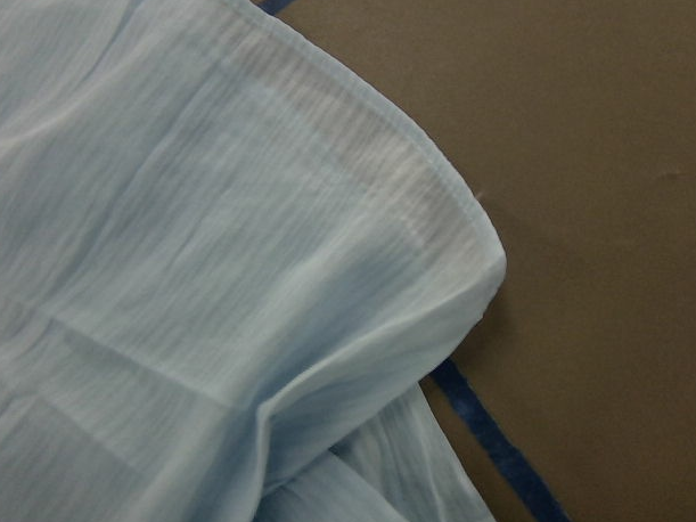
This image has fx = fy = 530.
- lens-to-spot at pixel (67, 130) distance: 0.219 metres
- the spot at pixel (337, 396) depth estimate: 0.178 metres
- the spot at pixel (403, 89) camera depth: 0.207 metres
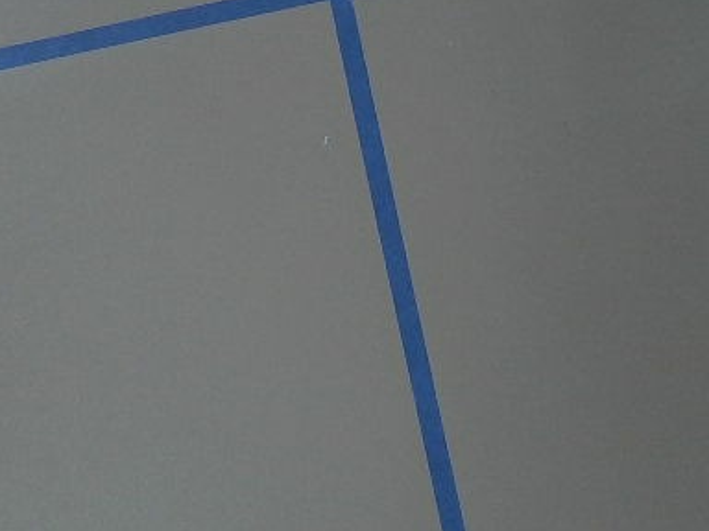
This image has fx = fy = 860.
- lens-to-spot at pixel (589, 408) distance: 0.383 metres
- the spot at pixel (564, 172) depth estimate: 0.381 metres
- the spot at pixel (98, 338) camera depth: 0.385 metres
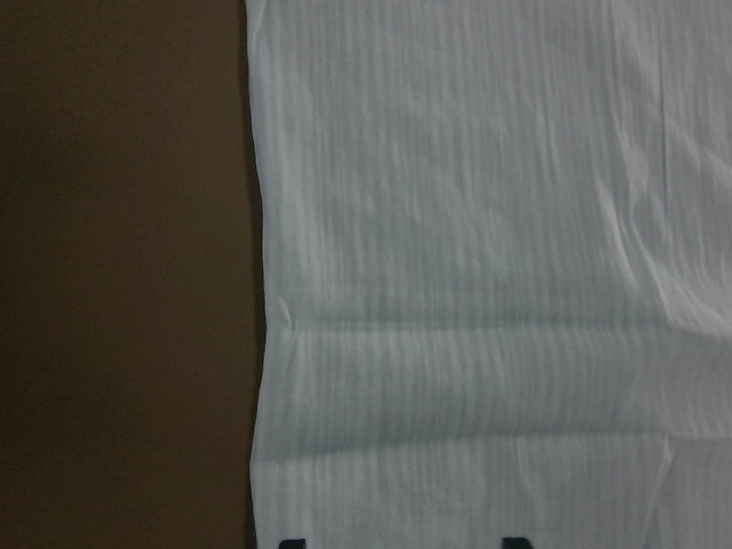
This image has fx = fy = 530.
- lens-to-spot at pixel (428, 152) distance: 0.210 metres
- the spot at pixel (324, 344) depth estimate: 0.191 metres
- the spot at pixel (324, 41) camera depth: 0.207 metres
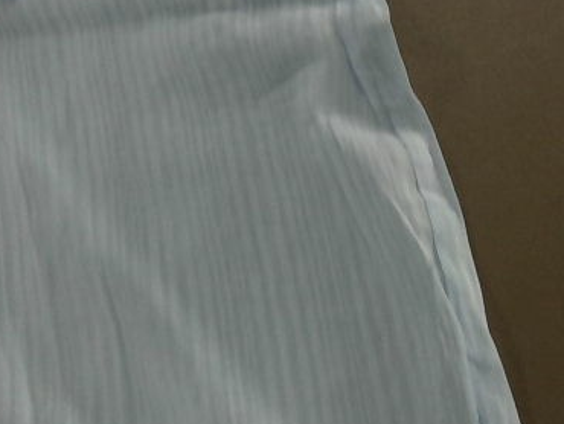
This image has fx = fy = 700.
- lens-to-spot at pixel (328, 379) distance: 0.228 metres
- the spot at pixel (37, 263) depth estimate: 0.262 metres
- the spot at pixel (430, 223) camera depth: 0.229 metres
